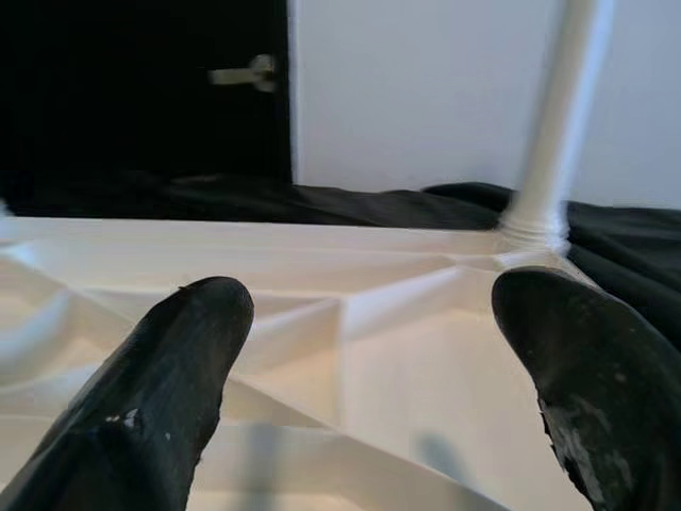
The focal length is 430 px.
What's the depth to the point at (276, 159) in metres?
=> 0.802 m
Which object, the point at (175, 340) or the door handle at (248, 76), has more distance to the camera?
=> The door handle at (248, 76)
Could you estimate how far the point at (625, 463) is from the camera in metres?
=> 0.062 m
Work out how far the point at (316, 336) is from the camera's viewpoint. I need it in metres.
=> 0.233 m
